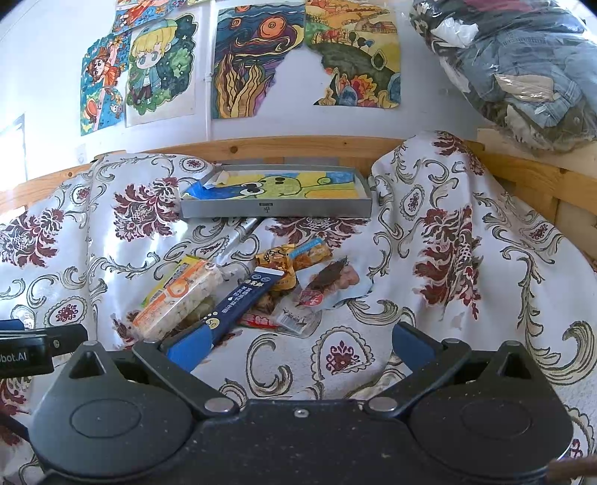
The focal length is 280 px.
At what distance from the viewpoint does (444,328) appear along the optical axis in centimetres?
23.6

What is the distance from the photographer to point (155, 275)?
394mm

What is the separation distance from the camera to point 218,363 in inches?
9.79

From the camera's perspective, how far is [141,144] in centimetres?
73.2

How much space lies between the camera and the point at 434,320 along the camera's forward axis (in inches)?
10.40

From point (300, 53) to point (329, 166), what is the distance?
0.34m

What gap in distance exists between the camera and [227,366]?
24.6cm

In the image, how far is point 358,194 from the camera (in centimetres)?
58.0

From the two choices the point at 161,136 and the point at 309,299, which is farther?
the point at 161,136

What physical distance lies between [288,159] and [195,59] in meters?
0.44

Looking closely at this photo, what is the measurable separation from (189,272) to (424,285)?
27.6cm

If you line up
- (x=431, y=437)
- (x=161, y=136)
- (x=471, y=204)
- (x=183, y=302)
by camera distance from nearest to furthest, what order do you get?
(x=431, y=437) → (x=183, y=302) → (x=471, y=204) → (x=161, y=136)

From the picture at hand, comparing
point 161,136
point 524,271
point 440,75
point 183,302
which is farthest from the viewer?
point 161,136

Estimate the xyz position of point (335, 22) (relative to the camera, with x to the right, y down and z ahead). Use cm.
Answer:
(9.3, -65.0, 56.5)

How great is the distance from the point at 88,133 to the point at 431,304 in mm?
1125

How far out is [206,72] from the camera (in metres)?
0.64

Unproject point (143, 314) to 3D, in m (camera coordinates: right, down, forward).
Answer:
(-0.179, 0.065, 0.275)

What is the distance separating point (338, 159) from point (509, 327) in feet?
1.88

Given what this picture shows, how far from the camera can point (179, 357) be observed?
9.7 cm

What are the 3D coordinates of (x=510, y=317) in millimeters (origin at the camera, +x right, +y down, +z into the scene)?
(195, 56, 203)

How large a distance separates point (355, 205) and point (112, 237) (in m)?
0.42

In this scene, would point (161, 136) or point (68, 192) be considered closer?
point (68, 192)

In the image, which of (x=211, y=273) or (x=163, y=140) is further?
(x=163, y=140)
